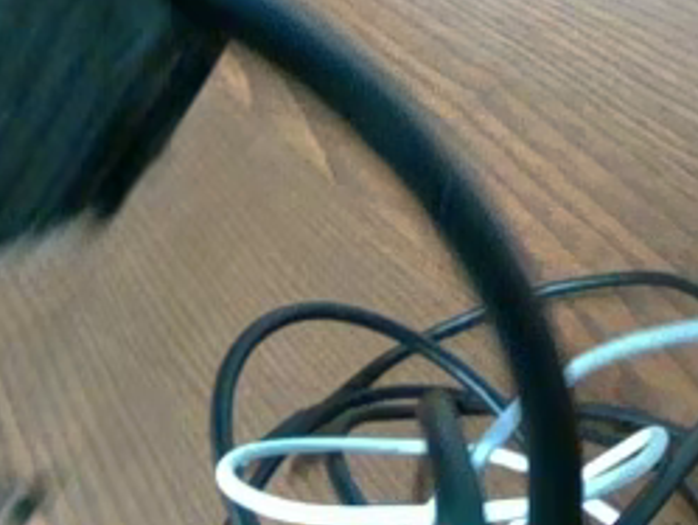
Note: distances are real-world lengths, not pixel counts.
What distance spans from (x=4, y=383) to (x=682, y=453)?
0.268 metres

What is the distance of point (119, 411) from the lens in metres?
0.342

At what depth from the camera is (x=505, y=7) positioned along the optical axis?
0.427 meters

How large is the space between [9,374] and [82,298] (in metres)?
0.042

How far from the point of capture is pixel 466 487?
0.092 metres

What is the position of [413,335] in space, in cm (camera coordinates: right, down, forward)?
(2.3, 2.6, 31.4)

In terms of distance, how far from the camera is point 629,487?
249 mm

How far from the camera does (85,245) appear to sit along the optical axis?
0.418 m

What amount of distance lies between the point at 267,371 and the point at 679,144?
172mm

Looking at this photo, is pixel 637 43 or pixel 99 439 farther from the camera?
pixel 637 43

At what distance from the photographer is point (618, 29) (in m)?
0.387

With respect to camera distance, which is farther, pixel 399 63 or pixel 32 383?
pixel 399 63

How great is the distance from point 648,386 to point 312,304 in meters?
0.130

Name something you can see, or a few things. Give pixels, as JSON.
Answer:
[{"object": "black cord", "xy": [536, 394]}]

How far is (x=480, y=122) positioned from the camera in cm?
37.8

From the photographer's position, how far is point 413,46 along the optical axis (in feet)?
1.417

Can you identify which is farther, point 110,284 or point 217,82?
point 217,82

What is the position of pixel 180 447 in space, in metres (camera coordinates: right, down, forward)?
(-0.058, 0.065, 0.319)
